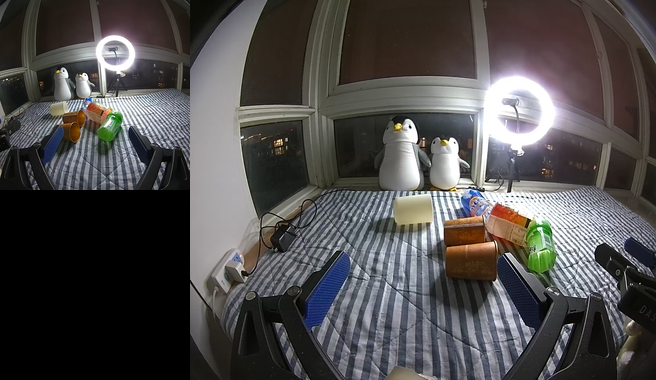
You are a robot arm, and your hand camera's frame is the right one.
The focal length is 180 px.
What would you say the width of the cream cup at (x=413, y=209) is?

10.2 cm.

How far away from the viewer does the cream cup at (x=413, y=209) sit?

45.2 cm.

